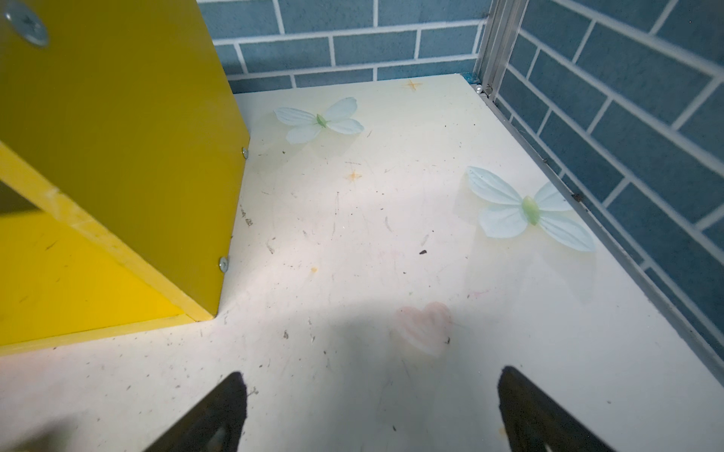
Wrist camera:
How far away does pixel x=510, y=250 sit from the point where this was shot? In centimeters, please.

20.5 cm

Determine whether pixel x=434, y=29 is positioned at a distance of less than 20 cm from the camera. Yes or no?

no

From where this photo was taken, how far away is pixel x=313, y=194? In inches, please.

9.3 in

